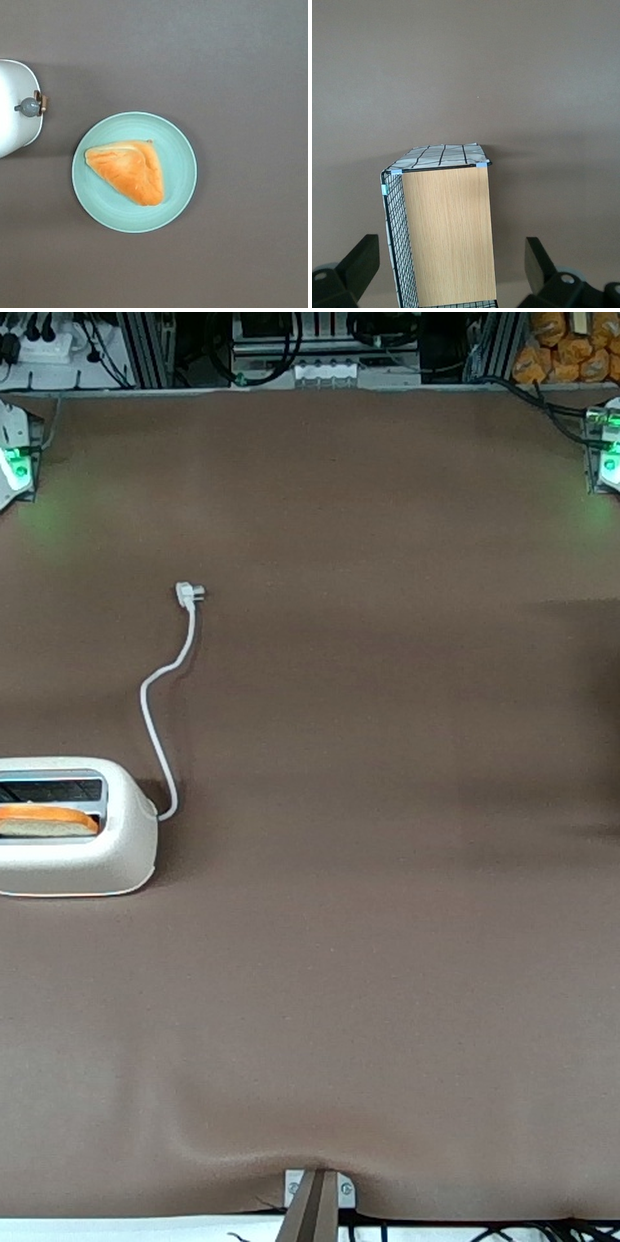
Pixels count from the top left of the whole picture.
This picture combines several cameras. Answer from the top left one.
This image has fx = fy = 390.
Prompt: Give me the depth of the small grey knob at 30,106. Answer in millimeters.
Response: about 472 millimetres

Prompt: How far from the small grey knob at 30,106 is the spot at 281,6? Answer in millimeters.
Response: about 400 millimetres

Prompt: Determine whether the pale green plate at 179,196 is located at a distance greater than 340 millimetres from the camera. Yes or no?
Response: yes

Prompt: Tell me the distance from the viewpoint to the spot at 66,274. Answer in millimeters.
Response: about 668 millimetres

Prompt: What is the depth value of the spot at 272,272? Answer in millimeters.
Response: about 689 millimetres

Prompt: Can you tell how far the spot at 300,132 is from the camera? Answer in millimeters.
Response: about 646 millimetres

